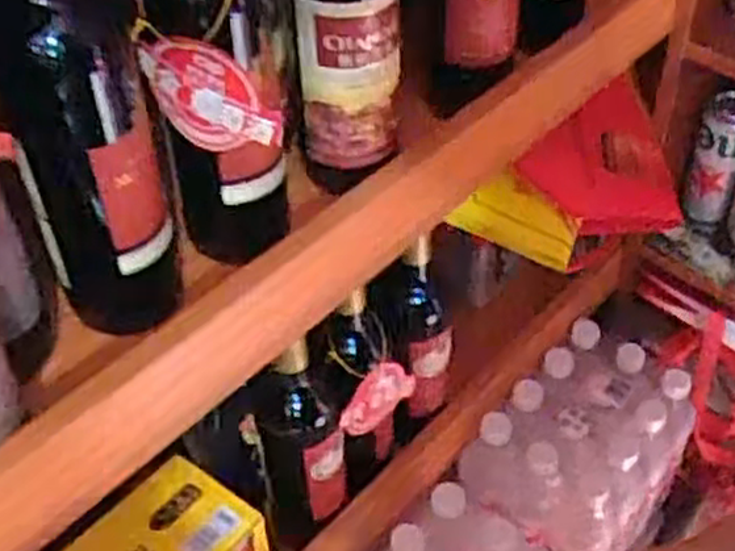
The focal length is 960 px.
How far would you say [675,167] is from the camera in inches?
42.41

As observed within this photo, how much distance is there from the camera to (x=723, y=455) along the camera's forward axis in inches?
42.92

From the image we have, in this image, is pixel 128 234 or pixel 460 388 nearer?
pixel 128 234

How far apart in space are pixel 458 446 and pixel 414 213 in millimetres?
383

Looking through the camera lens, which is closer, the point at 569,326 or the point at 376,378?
the point at 376,378

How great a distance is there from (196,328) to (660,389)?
0.646 metres

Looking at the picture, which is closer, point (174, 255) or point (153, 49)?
point (153, 49)

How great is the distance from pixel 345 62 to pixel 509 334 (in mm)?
538

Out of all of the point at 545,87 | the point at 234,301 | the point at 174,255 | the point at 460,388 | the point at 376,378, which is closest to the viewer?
the point at 234,301

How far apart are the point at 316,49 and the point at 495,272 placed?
1.739ft

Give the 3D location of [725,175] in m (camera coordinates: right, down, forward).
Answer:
(0.411, -0.116, 1.063)

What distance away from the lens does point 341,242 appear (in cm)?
63.4

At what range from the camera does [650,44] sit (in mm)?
897

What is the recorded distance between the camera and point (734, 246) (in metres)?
1.085

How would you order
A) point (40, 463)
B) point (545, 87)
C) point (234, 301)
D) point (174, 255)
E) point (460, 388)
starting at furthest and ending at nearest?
point (460, 388)
point (545, 87)
point (174, 255)
point (234, 301)
point (40, 463)

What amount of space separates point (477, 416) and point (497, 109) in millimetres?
387

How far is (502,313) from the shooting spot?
1.110 m

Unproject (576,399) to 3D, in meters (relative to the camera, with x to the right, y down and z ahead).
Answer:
(0.228, 0.135, 1.024)

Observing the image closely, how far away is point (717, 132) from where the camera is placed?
1041mm

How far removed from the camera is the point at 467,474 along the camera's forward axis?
96.1cm

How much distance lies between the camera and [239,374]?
61.5cm

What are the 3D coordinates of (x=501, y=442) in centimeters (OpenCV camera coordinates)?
(13.9, 17.3, 98.1)

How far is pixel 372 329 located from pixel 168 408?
0.901 ft
